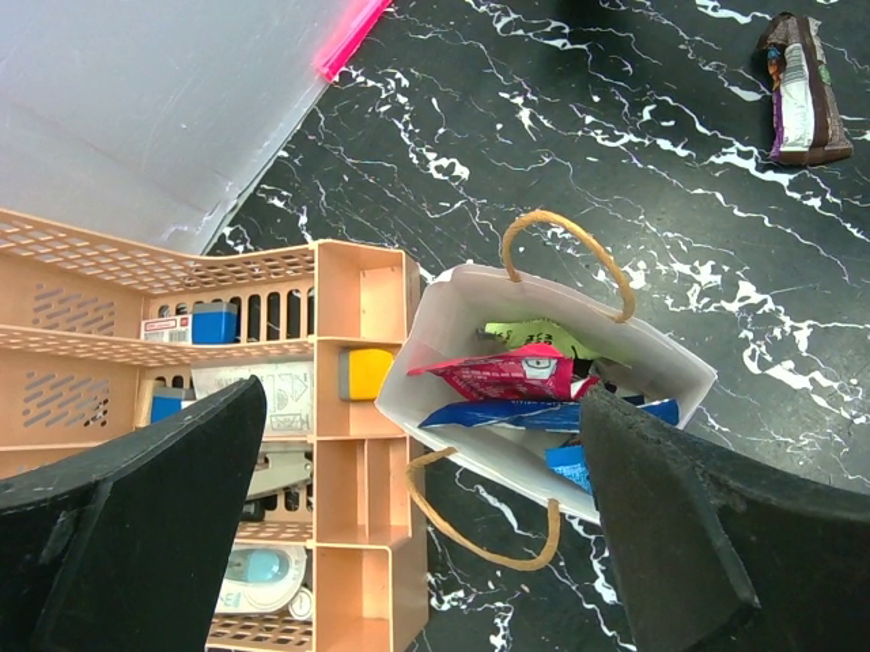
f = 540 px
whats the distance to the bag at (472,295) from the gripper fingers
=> 16.7cm
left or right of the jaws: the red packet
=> Right
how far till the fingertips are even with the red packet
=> 9.2cm
